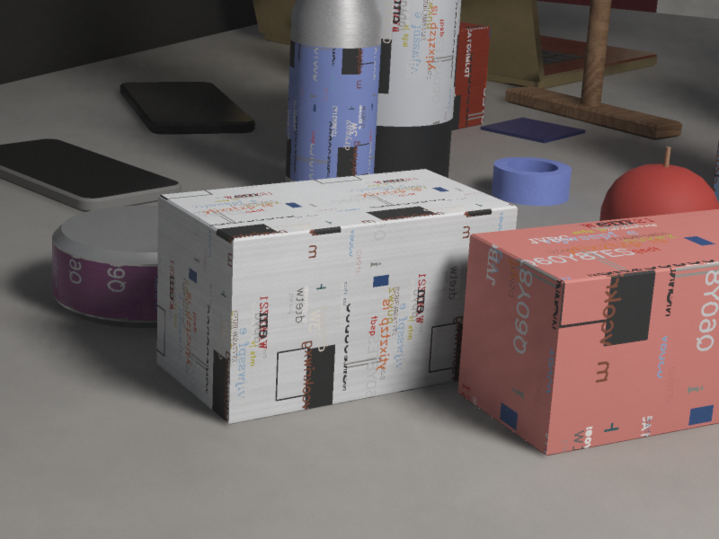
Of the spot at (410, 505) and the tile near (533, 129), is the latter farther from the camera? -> yes
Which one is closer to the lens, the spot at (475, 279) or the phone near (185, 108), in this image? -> the spot at (475, 279)
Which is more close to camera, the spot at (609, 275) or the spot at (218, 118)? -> the spot at (609, 275)
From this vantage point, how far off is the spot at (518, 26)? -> 121.8 cm
